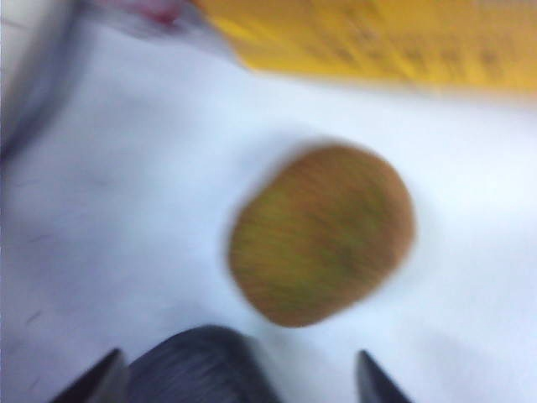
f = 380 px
I need the distance from the fingertips to the kiwifruit. 4.4 centimetres
Fingertips to the bag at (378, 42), what's the distance? 10.7 centimetres
